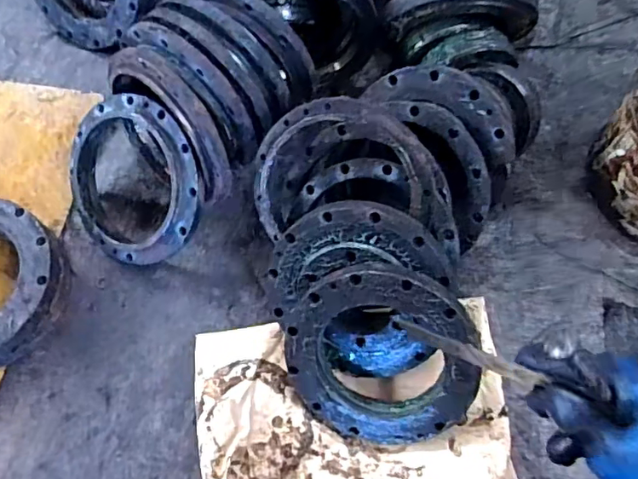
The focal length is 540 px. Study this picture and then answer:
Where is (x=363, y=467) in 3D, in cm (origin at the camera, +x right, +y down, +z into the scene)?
(5.8, 29.7, 70.0)

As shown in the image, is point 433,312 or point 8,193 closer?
point 433,312

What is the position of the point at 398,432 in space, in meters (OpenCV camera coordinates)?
(0.101, 0.246, 0.685)

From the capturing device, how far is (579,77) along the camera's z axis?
0.898m

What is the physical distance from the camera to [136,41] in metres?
0.706

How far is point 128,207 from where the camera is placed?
831 mm

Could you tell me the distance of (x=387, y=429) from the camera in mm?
686

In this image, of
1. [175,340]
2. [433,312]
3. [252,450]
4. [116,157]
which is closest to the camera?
[433,312]

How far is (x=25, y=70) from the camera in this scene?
2.966ft

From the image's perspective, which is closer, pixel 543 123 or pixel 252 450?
pixel 252 450

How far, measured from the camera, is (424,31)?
78.3 centimetres

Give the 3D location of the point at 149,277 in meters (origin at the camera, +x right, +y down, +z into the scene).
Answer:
(-0.247, 0.055, 0.791)

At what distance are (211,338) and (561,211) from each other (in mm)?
547

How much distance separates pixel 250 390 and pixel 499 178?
1.429 ft

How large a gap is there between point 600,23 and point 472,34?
316 mm

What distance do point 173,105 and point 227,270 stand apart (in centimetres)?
25.7

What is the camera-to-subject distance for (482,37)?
2.528 feet

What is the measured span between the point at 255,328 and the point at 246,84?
1.085ft

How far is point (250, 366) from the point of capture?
71.9cm

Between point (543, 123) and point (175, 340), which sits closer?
point (175, 340)

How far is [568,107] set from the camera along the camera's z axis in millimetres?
885

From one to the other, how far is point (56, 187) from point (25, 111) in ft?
0.464

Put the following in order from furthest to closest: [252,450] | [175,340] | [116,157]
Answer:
[116,157]
[175,340]
[252,450]
